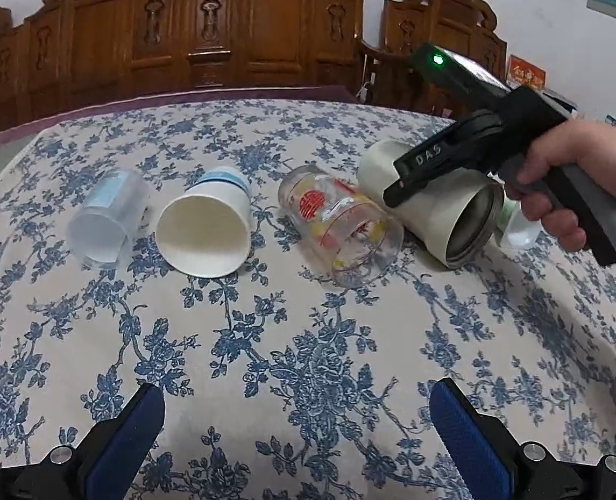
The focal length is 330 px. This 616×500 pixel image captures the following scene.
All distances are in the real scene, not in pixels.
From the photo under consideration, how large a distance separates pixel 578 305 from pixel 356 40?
1.278 meters

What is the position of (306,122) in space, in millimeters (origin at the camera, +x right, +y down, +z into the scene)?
(-1, -222, 542)

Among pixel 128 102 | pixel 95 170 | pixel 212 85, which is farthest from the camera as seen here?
pixel 212 85

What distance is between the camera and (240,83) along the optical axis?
1147 millimetres

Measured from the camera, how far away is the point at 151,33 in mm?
961

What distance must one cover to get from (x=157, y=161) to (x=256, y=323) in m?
0.284

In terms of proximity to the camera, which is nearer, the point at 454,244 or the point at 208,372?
the point at 208,372

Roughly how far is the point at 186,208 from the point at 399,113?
633 millimetres

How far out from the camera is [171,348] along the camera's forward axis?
194 mm

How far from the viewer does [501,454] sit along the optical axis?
0.207 feet

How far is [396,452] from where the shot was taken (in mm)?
160

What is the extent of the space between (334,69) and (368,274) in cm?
120.4

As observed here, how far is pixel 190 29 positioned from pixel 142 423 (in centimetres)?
134.3

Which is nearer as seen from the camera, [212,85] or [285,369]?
[285,369]

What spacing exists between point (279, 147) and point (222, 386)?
34.9 cm

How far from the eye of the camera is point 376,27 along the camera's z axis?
1.189 metres

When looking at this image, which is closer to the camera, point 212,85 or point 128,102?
point 128,102

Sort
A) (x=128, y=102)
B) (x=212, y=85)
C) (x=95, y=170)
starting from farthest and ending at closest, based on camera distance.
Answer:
(x=212, y=85)
(x=128, y=102)
(x=95, y=170)

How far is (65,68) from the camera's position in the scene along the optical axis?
0.901m

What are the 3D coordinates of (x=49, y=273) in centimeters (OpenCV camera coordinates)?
(-22.8, 1.3, 22.6)

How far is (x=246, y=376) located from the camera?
188 mm

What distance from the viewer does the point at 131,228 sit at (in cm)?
24.6

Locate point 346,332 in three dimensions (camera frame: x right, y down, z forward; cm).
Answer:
(2.7, 5.7, 22.4)
